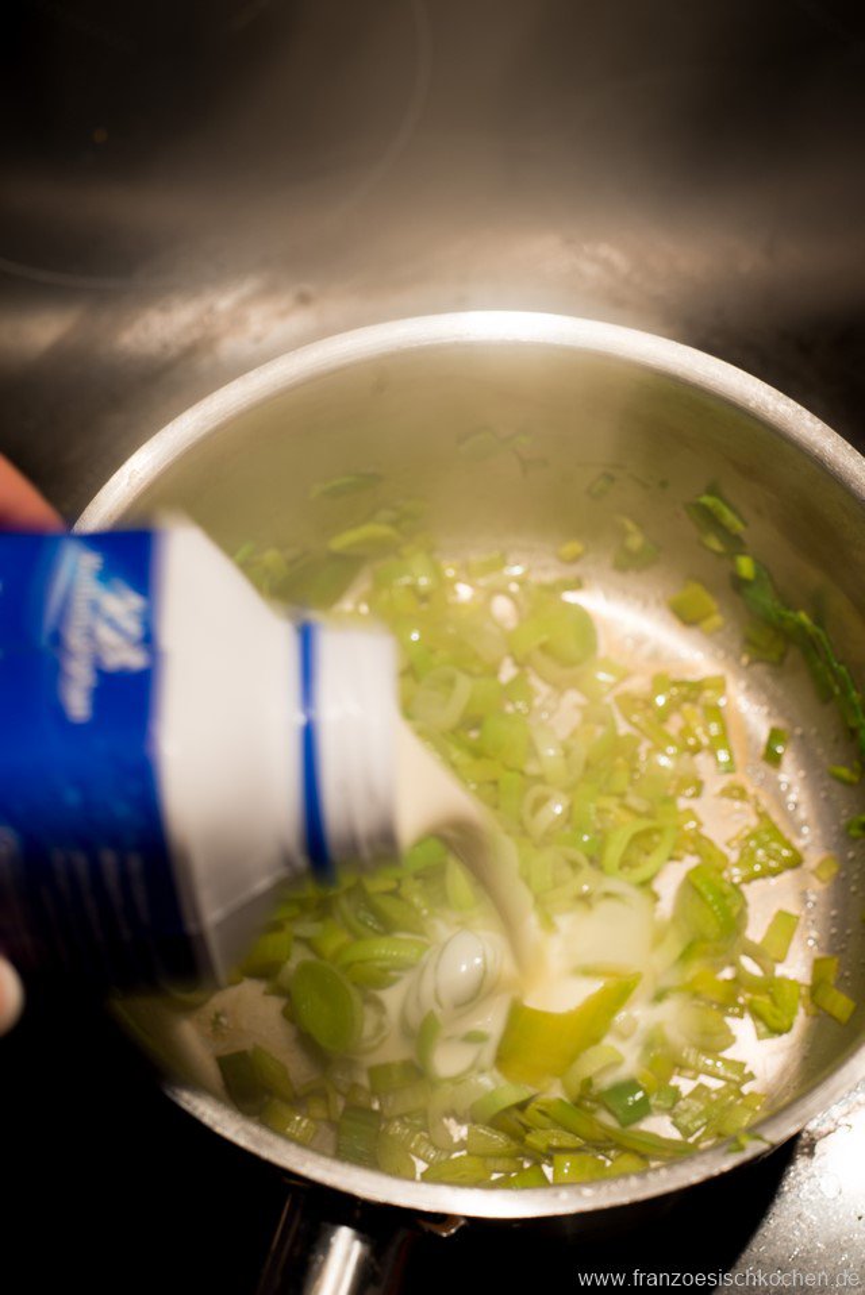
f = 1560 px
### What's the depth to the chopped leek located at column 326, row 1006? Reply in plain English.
About 36.9 centimeters.

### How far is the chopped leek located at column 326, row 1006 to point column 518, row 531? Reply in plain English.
Roughly 15.1 centimeters in a straight line.

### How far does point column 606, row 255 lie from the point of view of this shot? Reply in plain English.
About 48.5 centimeters.

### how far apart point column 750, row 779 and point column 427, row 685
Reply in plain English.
~9.1 centimeters

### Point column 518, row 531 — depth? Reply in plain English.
It's about 44.8 centimeters away.

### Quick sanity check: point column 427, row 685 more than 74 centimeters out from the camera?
no

